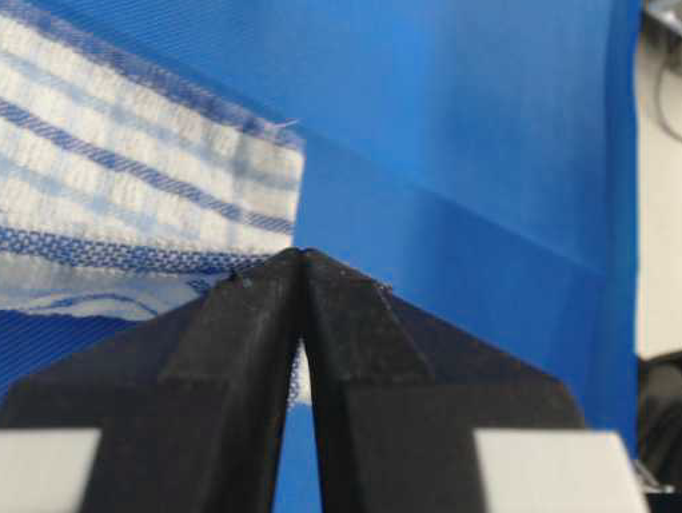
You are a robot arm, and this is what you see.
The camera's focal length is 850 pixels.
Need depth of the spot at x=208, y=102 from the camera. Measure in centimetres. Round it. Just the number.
26
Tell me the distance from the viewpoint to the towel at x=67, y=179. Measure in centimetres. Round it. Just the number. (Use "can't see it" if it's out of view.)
22
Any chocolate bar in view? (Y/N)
N.
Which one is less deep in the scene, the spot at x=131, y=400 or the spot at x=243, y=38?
spot at x=131, y=400
